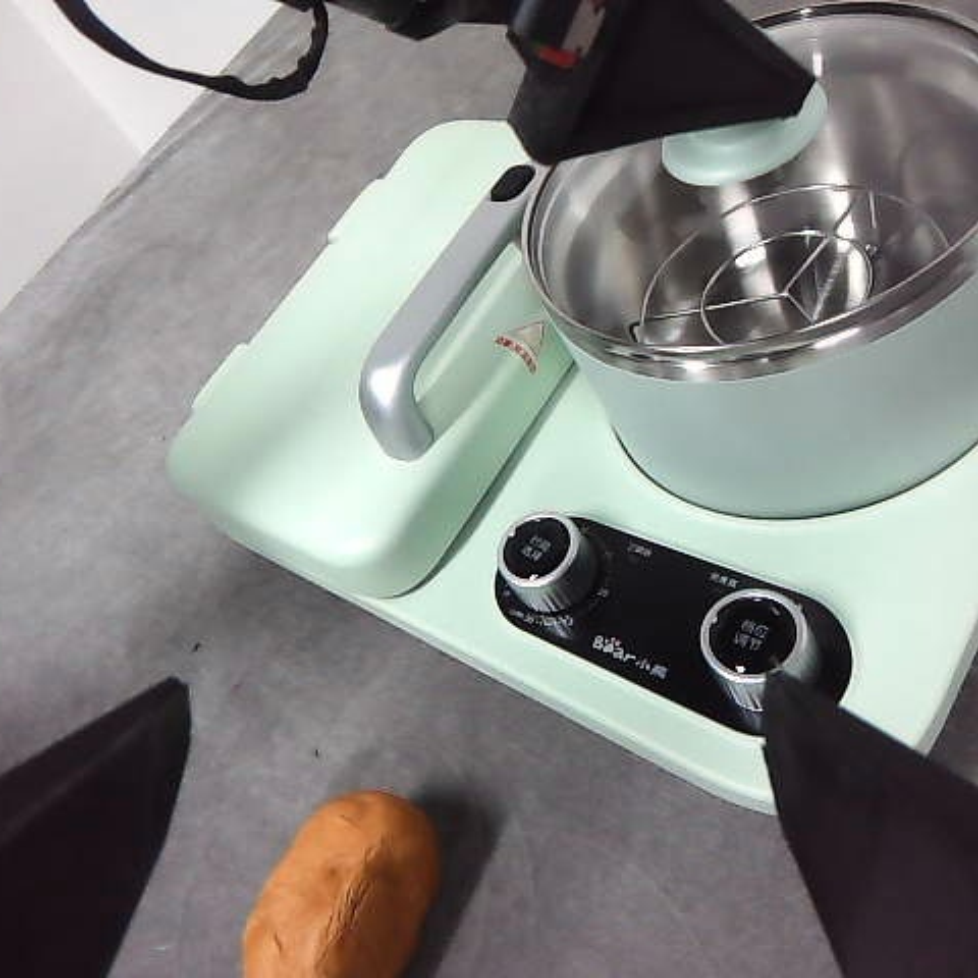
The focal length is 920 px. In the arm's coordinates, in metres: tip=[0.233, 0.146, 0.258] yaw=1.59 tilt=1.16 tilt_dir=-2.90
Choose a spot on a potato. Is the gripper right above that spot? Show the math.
Potato: pixel (341, 887)
Where the gripper would land: below the image
Gap right in the image ~ -0.144 m
Gap up in the image ~ 0.052 m
Image right, in the arm's axes = (cos(yaw), sin(yaw)) = (cos(1.59), sin(1.59)) = (-0.019, 1.000)
Image up, in the arm's axes = (-sin(yaw), cos(yaw)) = (-1.000, -0.019)
Move = gap right * image right + gap up * image up = -0.144 * (-0.019, 1.000) + 0.052 * (-1.000, -0.019) = (-0.049, -0.145) m
Target = tip + move = (0.233, 0.146) + (-0.049, -0.145) = (0.184, 0.001) m
Distance to move = sqrt((-0.049)**2 + (-0.145)**2) = 0.153 m
Lined up (within 0.02 m)? 0.153 >= 0.02, so no
